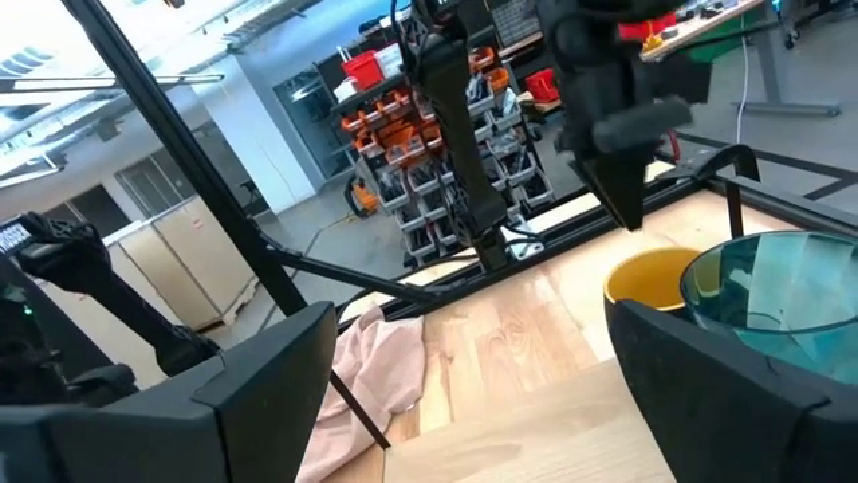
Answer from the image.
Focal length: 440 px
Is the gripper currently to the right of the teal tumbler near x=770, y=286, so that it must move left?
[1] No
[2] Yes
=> 1
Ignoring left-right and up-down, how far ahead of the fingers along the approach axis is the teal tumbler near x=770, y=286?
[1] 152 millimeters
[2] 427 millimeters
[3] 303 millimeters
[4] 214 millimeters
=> 1
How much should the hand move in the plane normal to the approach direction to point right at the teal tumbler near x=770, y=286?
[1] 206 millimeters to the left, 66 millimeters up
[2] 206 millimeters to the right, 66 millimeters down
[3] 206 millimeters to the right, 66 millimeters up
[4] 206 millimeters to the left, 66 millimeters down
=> 2
